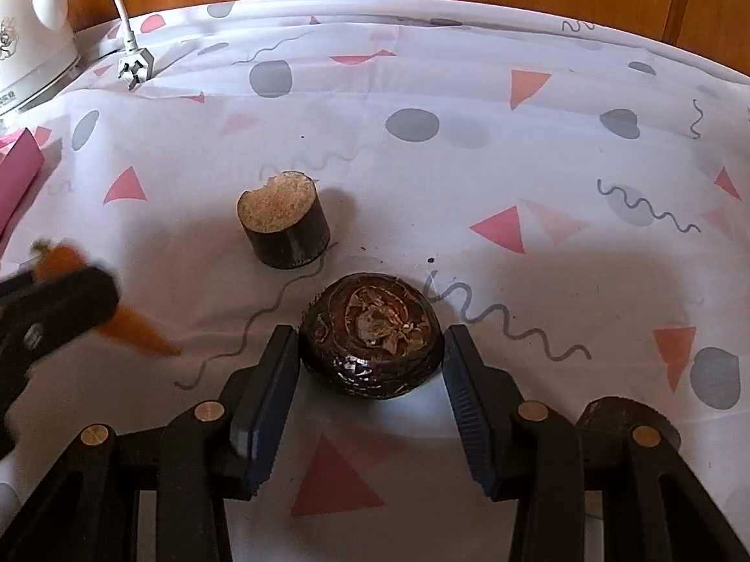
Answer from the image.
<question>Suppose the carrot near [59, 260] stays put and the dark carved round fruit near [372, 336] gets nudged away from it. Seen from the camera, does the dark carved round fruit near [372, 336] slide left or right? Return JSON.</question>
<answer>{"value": "right"}</answer>
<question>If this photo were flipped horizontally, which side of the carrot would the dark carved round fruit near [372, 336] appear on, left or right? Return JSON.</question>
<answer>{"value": "left"}</answer>
